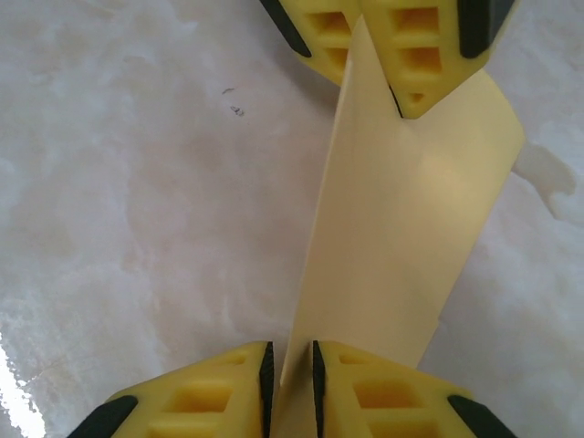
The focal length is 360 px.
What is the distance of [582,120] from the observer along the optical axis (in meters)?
0.171

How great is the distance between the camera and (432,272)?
12.2 cm

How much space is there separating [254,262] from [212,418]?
2.32 inches

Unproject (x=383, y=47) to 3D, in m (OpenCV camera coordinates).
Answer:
(0.021, -0.041, 0.083)

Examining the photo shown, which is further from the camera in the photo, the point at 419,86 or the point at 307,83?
the point at 307,83

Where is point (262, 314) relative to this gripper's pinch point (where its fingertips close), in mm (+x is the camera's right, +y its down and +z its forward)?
(-10, -8, 16)

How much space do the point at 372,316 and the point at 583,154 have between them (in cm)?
13.5

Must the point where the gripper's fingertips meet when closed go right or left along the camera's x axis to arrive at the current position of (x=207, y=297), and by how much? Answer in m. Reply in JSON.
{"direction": "left", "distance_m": 0.026}

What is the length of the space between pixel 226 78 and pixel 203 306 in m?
0.087

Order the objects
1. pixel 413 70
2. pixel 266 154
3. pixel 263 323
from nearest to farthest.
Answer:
pixel 413 70, pixel 263 323, pixel 266 154

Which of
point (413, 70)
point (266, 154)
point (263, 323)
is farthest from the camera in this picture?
point (266, 154)

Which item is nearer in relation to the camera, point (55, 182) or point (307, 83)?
point (55, 182)

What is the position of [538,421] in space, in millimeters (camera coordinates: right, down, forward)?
(79, 63, 114)

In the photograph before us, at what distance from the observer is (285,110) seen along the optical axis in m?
0.138

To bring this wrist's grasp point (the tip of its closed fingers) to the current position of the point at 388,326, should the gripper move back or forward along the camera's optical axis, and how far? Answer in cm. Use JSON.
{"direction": "forward", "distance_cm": 1.7}

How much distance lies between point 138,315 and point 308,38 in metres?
0.088

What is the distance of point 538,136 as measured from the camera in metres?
0.161

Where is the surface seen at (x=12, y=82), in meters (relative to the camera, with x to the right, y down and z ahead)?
(-0.095, -0.047, 0.120)

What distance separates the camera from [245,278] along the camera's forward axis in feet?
0.367

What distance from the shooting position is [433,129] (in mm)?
125

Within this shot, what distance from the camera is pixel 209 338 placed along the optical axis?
0.340 feet

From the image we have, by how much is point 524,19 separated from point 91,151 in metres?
0.222

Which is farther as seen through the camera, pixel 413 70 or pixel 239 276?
pixel 239 276

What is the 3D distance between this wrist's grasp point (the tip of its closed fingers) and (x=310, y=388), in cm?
1.1

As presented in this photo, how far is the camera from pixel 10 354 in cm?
9.3

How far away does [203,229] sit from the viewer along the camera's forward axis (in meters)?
0.115
